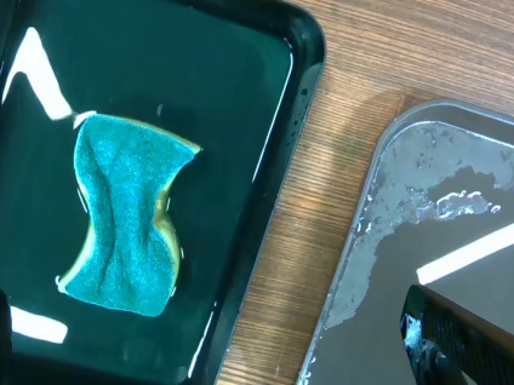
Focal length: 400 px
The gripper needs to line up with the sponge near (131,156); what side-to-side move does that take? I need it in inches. 1.7 to the left
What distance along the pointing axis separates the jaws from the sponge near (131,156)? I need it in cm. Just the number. 13.5
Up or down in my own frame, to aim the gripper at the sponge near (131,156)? down
